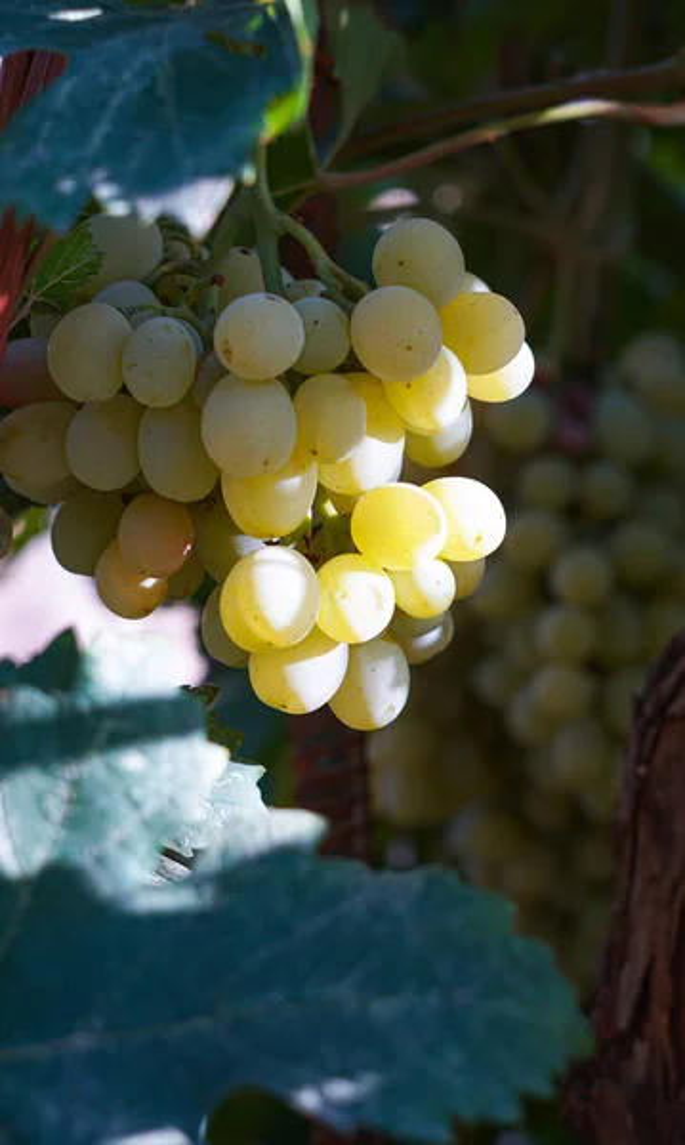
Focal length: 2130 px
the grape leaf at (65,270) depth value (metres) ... 0.423
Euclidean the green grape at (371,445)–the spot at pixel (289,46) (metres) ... 0.080
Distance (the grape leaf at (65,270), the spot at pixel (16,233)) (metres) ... 0.030
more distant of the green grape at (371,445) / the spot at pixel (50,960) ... green grape at (371,445)
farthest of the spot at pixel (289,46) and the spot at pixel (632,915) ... spot at pixel (632,915)
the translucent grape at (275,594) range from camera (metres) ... 0.404
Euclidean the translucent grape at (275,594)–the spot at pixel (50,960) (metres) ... 0.087
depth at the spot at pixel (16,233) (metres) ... 0.394
